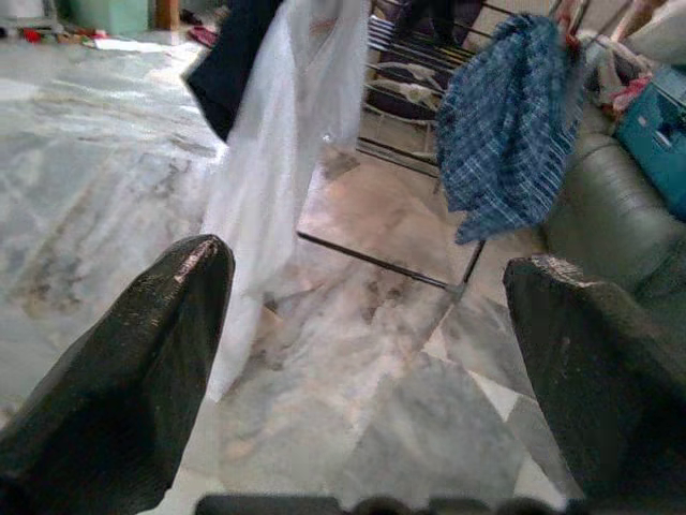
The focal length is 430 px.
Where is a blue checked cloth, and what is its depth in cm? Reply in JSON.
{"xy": [504, 119], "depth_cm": 58.9}
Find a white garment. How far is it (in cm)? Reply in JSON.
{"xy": [284, 141], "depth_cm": 50.8}
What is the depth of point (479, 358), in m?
1.135
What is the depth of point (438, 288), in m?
1.300
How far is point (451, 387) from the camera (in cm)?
104.1
